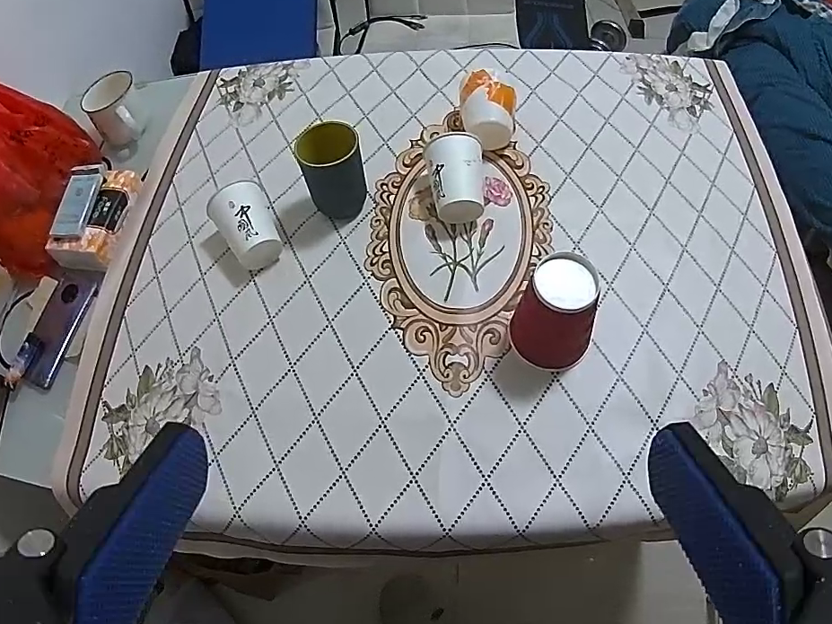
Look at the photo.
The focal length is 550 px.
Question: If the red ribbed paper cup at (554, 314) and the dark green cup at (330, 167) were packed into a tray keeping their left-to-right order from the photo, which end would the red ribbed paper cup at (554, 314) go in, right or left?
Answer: right

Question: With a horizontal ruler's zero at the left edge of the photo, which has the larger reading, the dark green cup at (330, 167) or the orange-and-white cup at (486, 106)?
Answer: the orange-and-white cup

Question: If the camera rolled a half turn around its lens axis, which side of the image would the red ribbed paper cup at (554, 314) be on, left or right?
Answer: left

